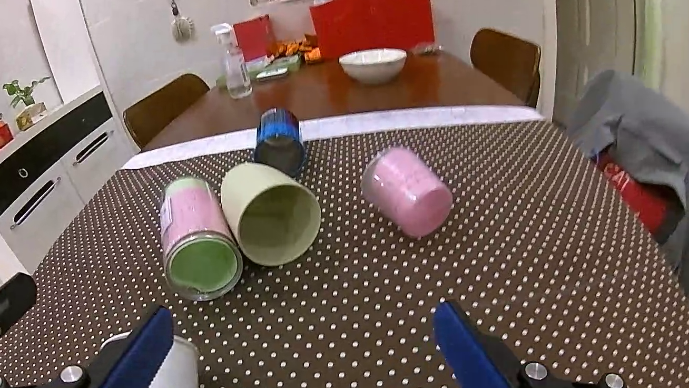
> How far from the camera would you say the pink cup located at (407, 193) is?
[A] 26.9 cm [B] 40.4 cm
[A] 26.9 cm
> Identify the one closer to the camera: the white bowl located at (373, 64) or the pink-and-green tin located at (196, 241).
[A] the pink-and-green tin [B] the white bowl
[A] the pink-and-green tin
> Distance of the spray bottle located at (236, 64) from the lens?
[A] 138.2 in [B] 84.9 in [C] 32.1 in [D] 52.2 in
[C] 32.1 in
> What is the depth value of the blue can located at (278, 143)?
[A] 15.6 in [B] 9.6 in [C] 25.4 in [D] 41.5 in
[A] 15.6 in
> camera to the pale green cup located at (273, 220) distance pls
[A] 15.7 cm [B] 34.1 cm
[B] 34.1 cm
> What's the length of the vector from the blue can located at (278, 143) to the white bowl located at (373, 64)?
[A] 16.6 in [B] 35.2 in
[A] 16.6 in
